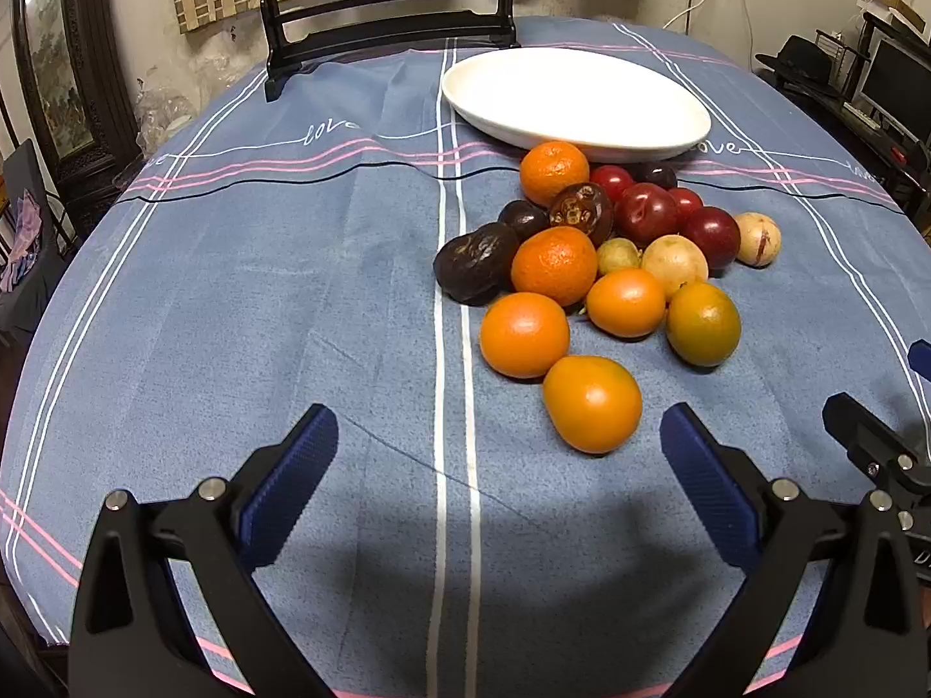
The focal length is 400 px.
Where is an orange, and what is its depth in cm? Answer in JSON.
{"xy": [593, 400], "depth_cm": 13.8}
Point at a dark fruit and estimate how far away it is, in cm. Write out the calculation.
Pixel: (474, 263)
Edge pixels: (438, 284), (517, 248)
Apparent size = √((517 - 438)² + (284 - 248)²) = 87 px
Actual size ≈ 4.3 cm
Distance from the camera = focal length · actual size / apparent size = 400 · 4.3 / 87 = 19.8 cm
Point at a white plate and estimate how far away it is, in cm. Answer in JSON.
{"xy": [524, 97], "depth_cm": 36.5}
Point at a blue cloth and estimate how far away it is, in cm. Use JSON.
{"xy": [195, 327], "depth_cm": 18.9}
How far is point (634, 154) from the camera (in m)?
0.257
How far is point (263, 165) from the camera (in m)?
0.296
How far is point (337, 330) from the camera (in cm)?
19.1
